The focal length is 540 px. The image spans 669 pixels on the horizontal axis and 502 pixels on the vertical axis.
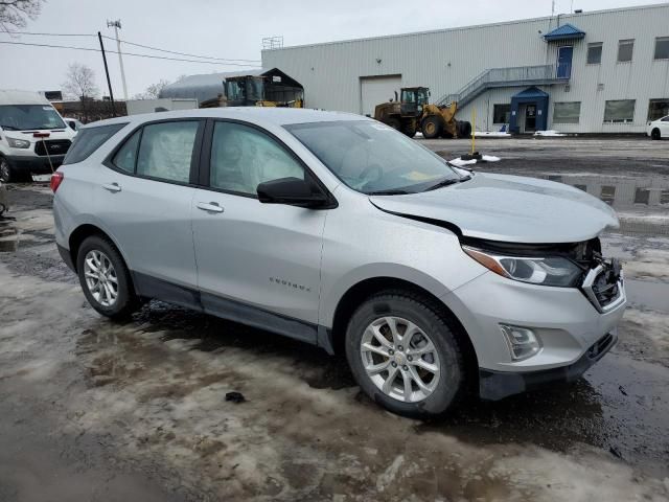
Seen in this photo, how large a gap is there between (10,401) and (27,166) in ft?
45.2

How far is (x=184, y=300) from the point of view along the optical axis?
4133mm

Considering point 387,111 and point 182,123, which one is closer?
point 182,123

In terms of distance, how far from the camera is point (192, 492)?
2609mm

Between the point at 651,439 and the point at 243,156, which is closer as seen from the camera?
the point at 651,439

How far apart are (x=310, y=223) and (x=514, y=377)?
144 centimetres

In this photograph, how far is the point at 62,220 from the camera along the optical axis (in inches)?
192

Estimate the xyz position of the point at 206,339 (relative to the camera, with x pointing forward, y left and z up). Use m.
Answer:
(4.39, 1.04, -0.71)

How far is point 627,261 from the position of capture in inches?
237

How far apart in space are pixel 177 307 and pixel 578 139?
3139cm

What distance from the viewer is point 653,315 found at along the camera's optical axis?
4.52 meters

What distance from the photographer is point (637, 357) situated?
12.5ft

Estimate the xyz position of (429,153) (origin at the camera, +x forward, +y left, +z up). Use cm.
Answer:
(446, -78, 80)

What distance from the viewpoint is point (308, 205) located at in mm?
3283

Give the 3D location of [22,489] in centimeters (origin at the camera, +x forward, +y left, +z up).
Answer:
(267, 154, -118)

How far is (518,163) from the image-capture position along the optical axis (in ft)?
53.4

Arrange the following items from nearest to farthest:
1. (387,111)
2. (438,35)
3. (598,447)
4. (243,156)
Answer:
1. (598,447)
2. (243,156)
3. (387,111)
4. (438,35)

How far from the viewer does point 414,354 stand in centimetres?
303

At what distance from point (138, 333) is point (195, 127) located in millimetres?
1809

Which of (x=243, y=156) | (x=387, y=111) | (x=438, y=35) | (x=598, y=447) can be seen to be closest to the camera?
(x=598, y=447)

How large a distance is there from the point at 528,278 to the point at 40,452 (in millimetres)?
2762

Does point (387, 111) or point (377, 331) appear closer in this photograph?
point (377, 331)

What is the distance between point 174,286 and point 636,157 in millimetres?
17627
